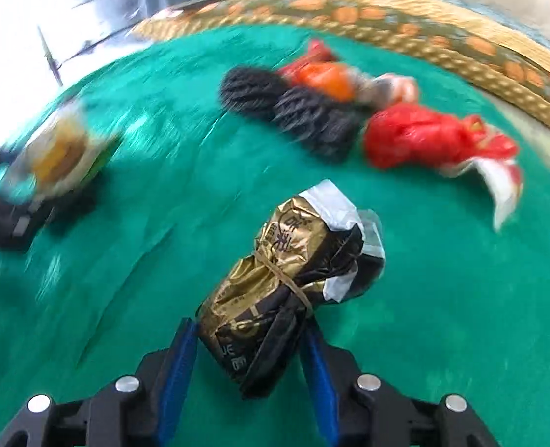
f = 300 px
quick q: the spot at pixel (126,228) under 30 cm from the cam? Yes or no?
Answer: Yes.
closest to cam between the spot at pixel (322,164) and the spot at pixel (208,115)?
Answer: The spot at pixel (322,164).
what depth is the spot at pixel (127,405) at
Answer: 6.0 cm.
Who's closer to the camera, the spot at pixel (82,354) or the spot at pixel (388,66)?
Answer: The spot at pixel (82,354).
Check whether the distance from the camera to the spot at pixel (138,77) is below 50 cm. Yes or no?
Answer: Yes.
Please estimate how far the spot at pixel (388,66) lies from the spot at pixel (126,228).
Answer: 35.1 cm.
